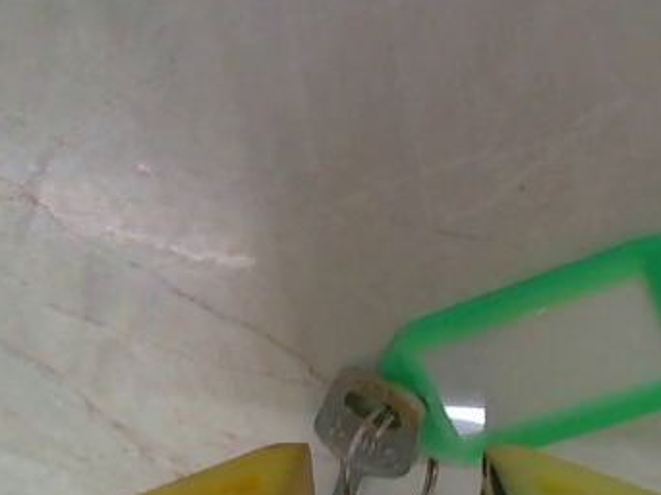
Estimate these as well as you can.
To move the view from the small silver key seen at (x=360, y=434) over to the green plastic tag seen at (x=588, y=341), should the camera pan left or right? Answer in JSON. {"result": "right"}
Camera's view: is rightward or leftward the way to push the small silver key seen at (x=360, y=434) so it ends up touching the green plastic tag seen at (x=588, y=341)? Answer in JSON. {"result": "rightward"}
